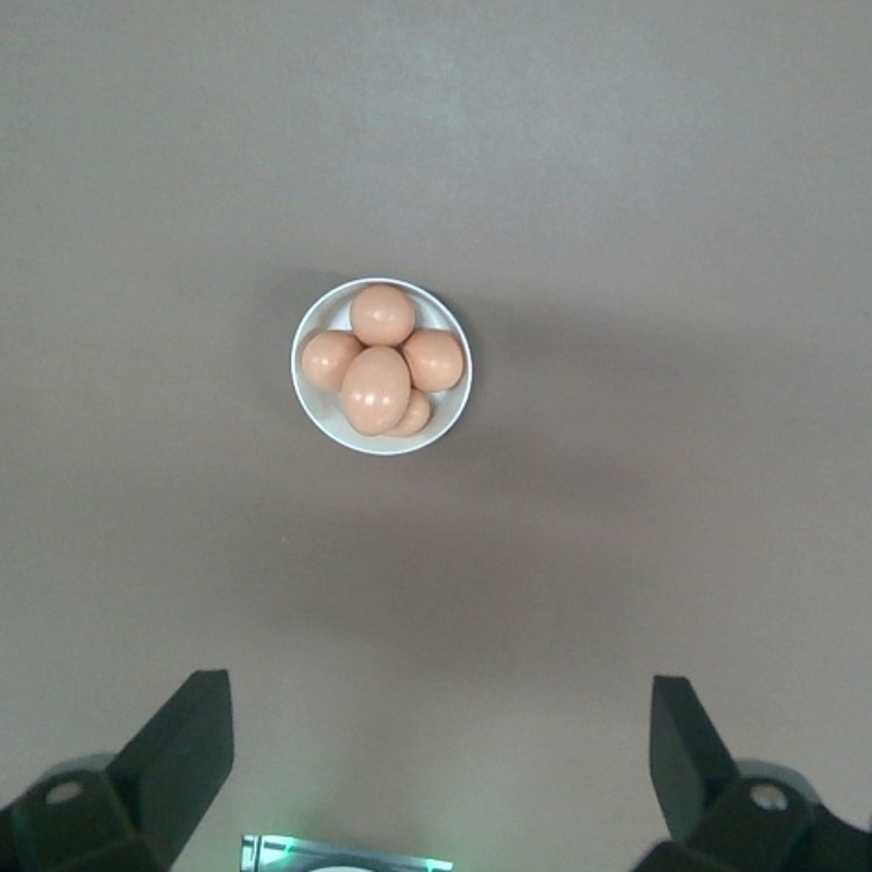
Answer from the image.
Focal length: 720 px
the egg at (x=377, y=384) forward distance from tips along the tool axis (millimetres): 289
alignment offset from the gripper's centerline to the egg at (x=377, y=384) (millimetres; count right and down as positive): (-60, -57)
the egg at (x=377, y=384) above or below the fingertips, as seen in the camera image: above
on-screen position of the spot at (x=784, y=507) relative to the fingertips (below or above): above
